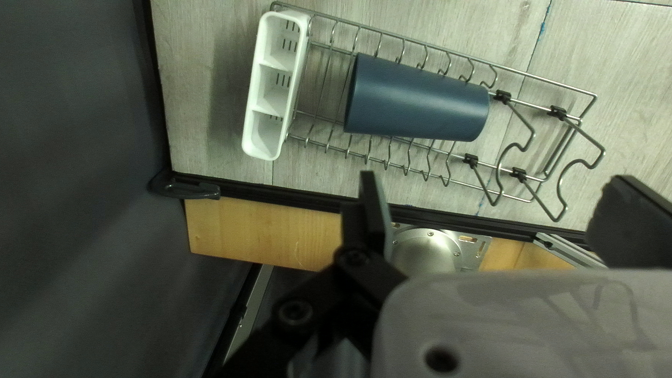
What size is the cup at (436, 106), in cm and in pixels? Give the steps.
Real size ≈ 15.3 cm
Edges: (349, 91), (487, 116)
Size in pixels = √((487 − 349)² + (116 − 91)²) = 140 px
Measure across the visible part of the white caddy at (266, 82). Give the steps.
Real size ≈ 5.0 cm
Edges: (250, 80), (297, 88)
Size in pixels = √((297 − 250)² + (88 − 80)²) = 48 px
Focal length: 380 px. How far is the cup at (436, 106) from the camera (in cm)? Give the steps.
Depth = focal length × real size ÷ size in pixels = 380 × 15.3 ÷ 140 = 41.5 cm
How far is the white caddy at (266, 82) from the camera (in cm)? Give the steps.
Depth = focal length × real size ÷ size in pixels = 380 × 5.0 ÷ 48 = 39.6 cm
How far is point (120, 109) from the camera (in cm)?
47.2
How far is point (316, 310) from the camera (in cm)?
9.6
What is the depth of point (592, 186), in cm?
51.1
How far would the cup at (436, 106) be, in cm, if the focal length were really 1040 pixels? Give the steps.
Depth = focal length × real size ÷ size in pixels = 1040 × 15.3 ÷ 140 = 113.7 cm
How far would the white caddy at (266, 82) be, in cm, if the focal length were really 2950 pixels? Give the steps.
Depth = focal length × real size ÷ size in pixels = 2950 × 5.0 ÷ 48 = 307.3 cm
